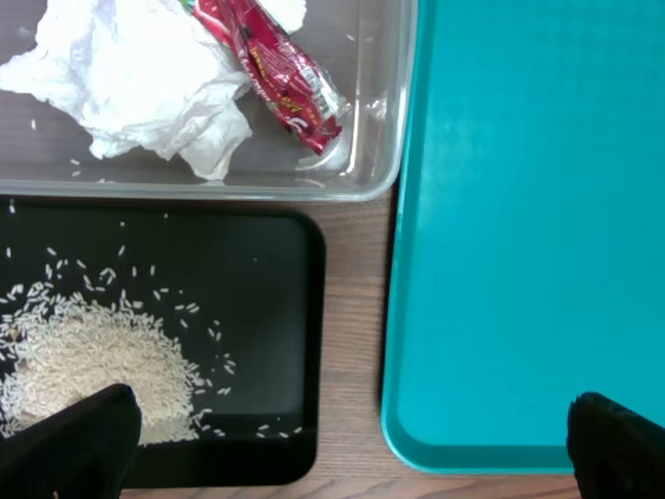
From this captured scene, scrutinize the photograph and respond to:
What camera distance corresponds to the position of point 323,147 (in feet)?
0.843

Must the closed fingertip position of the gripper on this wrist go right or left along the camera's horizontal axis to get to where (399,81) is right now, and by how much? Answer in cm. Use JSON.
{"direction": "right", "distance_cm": 2.7}

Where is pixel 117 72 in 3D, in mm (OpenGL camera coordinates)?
(-116, 95, -247)

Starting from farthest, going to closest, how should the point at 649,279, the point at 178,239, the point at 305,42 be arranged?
the point at 649,279, the point at 178,239, the point at 305,42

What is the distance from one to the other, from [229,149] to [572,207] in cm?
24.5

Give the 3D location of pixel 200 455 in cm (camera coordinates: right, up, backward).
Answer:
(-9.7, -15.2, -33.6)

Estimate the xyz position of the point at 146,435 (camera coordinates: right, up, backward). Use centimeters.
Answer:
(-13.5, -13.5, -33.1)

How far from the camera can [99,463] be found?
84 millimetres

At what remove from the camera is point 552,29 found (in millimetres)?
300

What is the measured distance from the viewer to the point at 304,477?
1.145 ft

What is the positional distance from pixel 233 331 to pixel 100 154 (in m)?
0.144

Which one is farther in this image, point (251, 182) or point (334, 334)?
point (334, 334)

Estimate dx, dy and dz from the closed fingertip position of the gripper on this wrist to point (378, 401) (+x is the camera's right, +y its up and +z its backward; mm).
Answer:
(32, -82, -247)

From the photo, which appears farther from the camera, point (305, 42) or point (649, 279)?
point (649, 279)

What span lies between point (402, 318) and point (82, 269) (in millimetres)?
223

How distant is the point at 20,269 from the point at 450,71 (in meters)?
0.318

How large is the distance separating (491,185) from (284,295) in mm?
167

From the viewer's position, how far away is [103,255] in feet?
1.014

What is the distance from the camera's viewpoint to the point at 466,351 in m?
0.336

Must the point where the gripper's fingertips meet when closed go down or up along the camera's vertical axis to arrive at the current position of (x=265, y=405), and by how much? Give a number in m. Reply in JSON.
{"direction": "down", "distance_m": 0.081}

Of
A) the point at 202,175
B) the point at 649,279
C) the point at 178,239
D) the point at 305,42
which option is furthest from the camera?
the point at 649,279

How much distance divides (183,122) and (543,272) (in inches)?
10.49

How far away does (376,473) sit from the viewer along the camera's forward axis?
35.2 centimetres

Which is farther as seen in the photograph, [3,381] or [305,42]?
[3,381]

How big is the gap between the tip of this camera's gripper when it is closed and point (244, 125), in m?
0.201

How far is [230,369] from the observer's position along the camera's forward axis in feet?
1.078

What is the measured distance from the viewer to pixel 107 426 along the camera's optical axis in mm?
85
